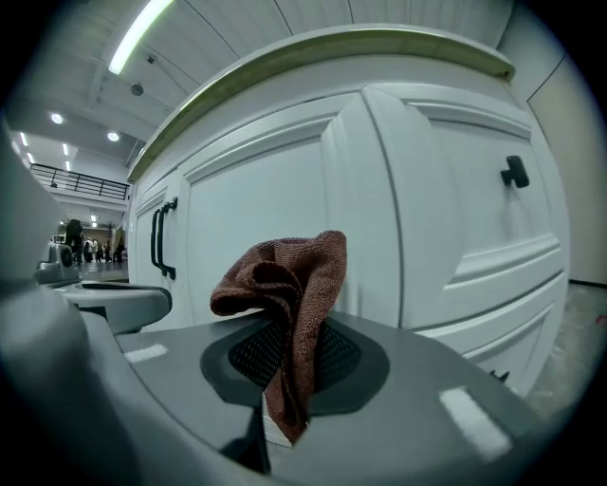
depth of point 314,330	79 millimeters.
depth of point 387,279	94 millimeters.
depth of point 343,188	108 millimeters.
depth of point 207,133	168 millimeters.
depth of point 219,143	153 millimeters.
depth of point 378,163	99 millimeters.
